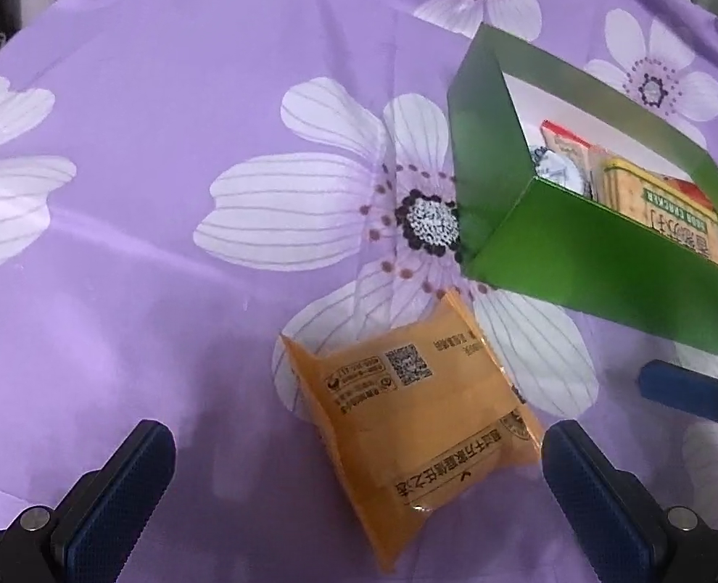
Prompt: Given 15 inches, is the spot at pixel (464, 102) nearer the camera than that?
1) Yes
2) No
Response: 1

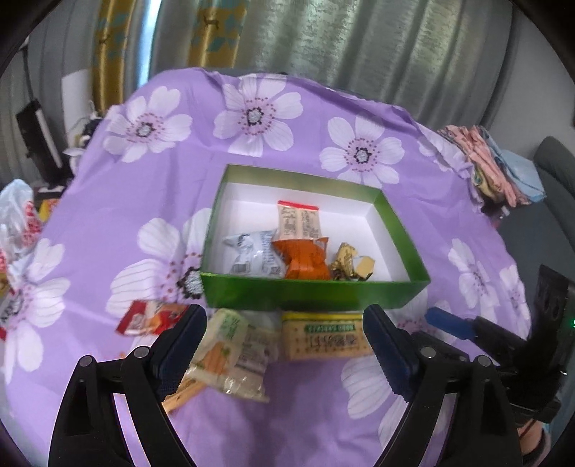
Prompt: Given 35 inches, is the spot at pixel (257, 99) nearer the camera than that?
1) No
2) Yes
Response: 2

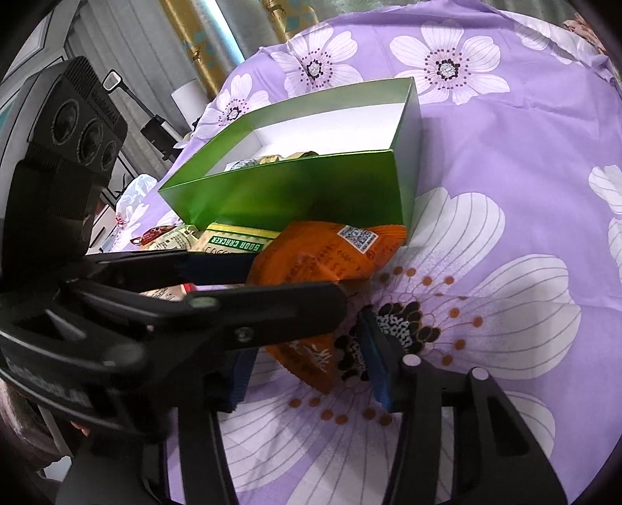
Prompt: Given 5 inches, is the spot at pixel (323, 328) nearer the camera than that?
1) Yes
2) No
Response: 1

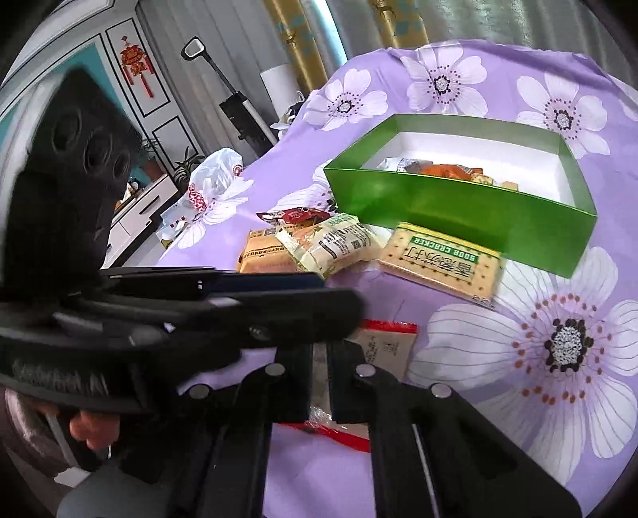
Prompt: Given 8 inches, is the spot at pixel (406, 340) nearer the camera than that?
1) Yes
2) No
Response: 1

